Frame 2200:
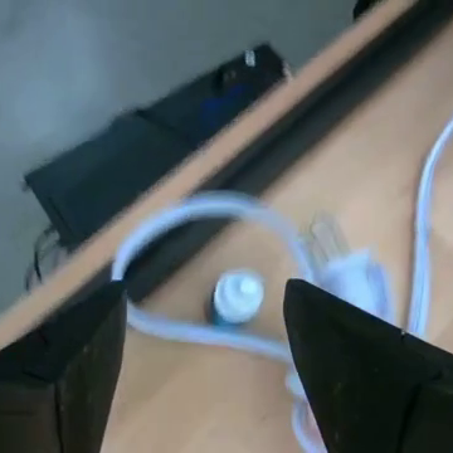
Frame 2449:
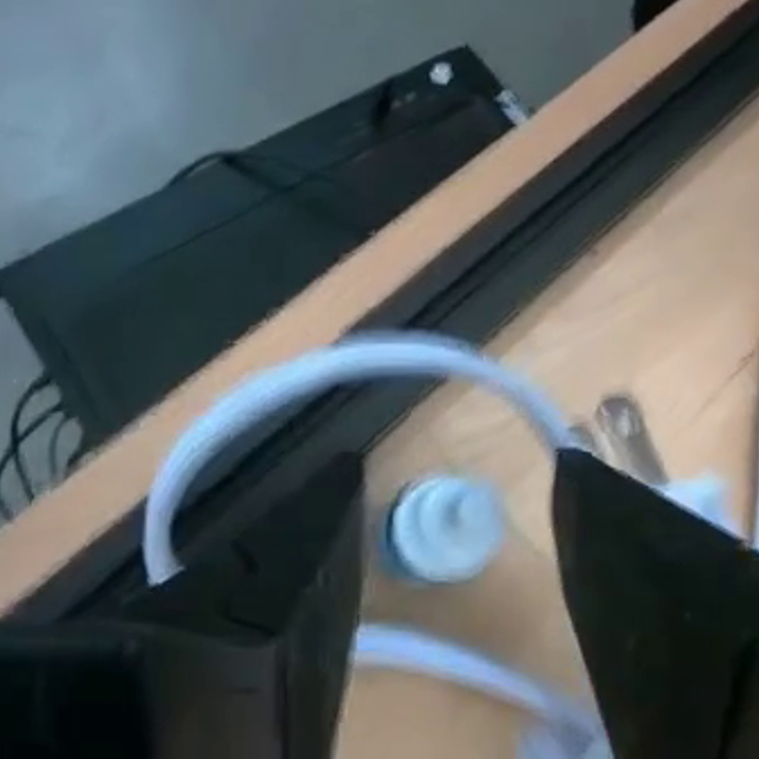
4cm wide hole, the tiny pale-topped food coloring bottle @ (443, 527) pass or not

Yes

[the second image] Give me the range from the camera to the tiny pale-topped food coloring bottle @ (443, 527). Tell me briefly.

The tiny pale-topped food coloring bottle @ (443, 527) sits 15.3cm from the camera.

